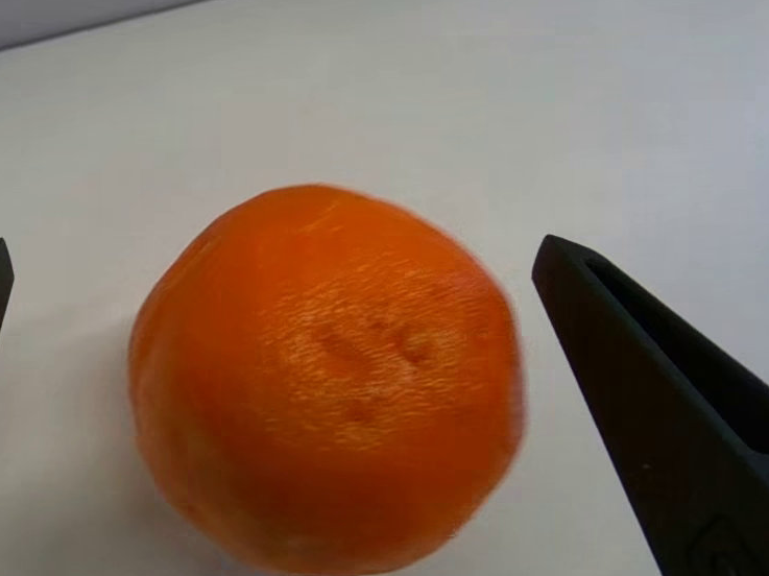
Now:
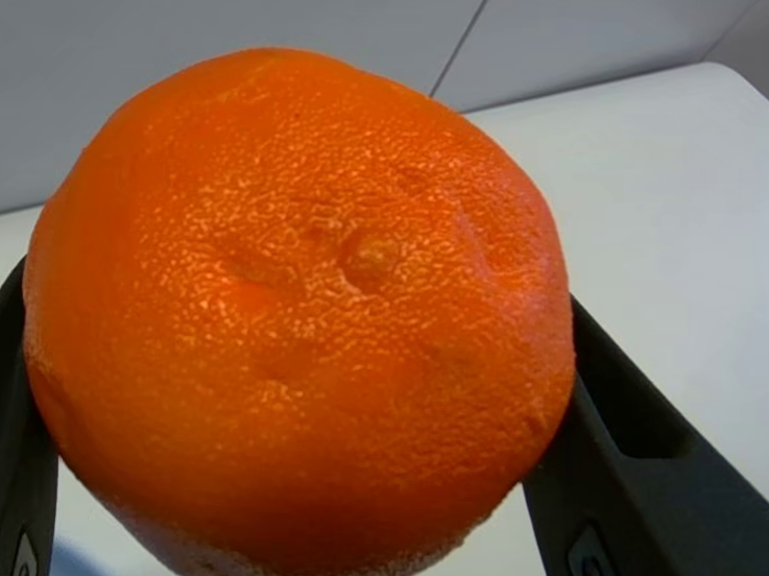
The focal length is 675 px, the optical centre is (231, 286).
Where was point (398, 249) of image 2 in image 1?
moved
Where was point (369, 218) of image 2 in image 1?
moved
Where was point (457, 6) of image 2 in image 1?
out of view
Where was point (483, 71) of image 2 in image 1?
out of view
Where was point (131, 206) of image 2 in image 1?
moved
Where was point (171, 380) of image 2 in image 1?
moved
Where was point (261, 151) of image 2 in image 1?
moved
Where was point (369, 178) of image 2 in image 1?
moved
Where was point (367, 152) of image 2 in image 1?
moved
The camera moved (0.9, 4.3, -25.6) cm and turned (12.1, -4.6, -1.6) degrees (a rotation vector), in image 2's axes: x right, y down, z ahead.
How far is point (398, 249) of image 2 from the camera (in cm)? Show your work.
Same point in image 1: it moved, so can't triangulate
Estimated depth ≈ 6.6 cm
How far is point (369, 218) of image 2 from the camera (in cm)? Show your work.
Same point in image 1: it moved, so can't triangulate
Estimated depth ≈ 6.7 cm
